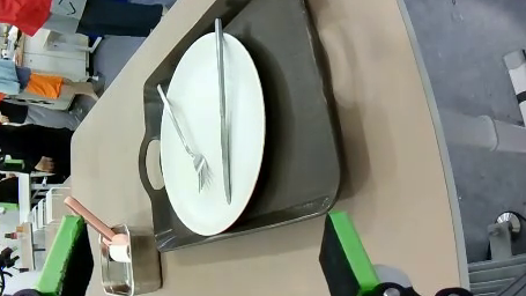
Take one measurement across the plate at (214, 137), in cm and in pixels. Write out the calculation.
True size ≈ 25.2 cm
Opposite edges: (213, 34), (213, 234)
Apparent size = 234 - 34 = 200 px
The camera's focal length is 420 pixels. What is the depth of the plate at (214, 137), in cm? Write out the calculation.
Distance from the camera = focal length · true size / apparent size = 420 · 25.2 / 200 = 52.9 cm
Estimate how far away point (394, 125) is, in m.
0.32
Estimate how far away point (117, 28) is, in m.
2.44
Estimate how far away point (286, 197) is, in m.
0.42
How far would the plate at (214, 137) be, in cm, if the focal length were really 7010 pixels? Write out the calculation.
Distance from the camera = focal length · true size / apparent size = 7010 · 25.2 / 200 = 883.3 cm
